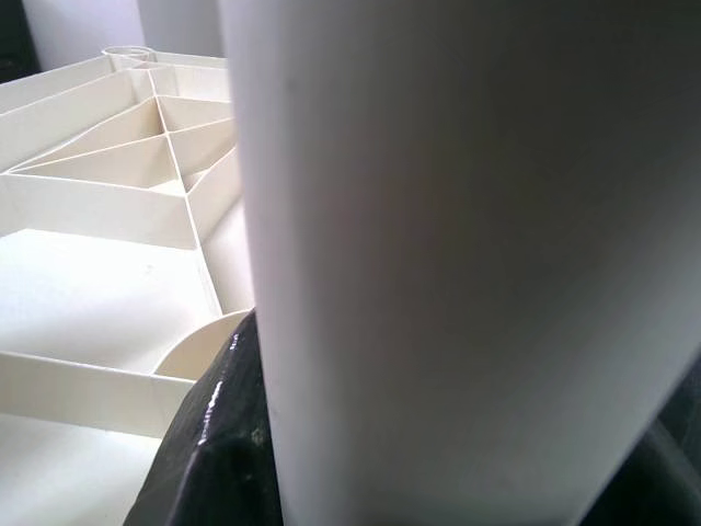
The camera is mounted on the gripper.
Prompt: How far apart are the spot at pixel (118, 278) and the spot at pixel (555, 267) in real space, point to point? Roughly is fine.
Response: 265 millimeters

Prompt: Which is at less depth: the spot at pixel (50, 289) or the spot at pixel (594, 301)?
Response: the spot at pixel (594, 301)

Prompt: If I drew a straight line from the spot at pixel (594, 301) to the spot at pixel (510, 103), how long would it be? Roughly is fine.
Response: 23 millimeters

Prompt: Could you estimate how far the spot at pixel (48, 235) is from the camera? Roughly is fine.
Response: 288 millimeters

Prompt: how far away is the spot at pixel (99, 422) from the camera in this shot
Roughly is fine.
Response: 164 millimeters

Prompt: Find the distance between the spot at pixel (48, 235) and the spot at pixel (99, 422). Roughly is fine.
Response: 179 millimeters

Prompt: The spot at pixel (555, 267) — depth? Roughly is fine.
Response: 44 millimeters

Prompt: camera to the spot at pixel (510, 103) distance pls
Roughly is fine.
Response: 38 millimeters

